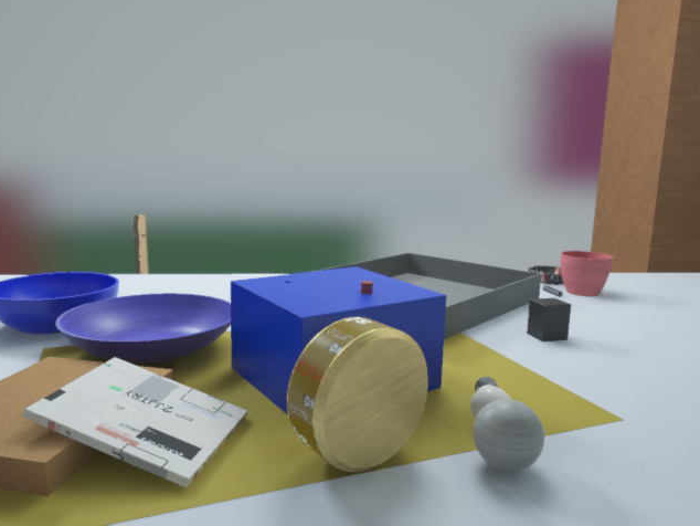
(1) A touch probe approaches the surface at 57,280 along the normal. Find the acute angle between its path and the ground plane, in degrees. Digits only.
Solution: 9
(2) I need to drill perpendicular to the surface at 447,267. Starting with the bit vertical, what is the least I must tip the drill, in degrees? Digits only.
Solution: 90
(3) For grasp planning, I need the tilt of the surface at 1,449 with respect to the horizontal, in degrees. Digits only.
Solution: 0
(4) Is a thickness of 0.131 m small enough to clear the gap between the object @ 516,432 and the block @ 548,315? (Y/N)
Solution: Y.
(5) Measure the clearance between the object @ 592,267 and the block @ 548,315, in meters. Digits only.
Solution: 0.181
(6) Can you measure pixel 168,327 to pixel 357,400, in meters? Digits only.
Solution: 0.315
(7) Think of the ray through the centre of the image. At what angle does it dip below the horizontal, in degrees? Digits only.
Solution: 11
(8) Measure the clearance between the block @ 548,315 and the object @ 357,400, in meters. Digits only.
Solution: 0.253
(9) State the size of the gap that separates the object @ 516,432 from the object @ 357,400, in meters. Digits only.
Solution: 0.031
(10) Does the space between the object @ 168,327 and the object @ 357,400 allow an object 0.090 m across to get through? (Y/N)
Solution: Y.
